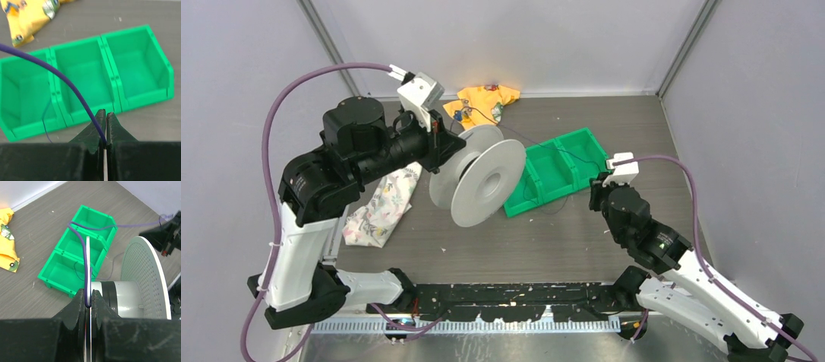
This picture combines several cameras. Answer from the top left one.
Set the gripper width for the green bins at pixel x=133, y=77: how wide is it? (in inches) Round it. 5 in
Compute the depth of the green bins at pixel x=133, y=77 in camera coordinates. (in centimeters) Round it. 43 cm
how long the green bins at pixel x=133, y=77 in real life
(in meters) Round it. 0.18 m
